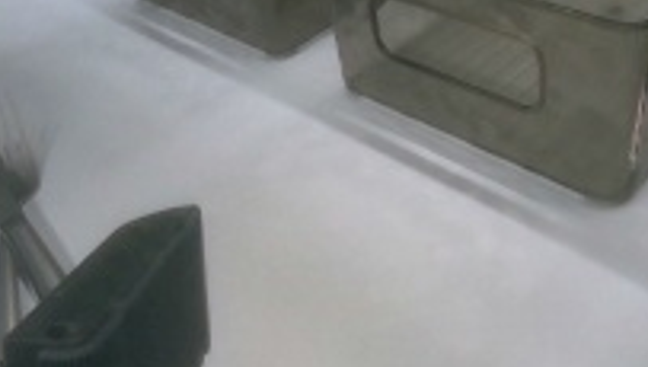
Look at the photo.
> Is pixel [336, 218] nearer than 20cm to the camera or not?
no
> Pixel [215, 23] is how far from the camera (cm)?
39.9cm
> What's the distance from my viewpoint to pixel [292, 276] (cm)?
25.7cm
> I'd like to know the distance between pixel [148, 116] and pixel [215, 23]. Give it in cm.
7.7cm
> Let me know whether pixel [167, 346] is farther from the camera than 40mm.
yes
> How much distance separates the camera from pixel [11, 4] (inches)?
19.2in
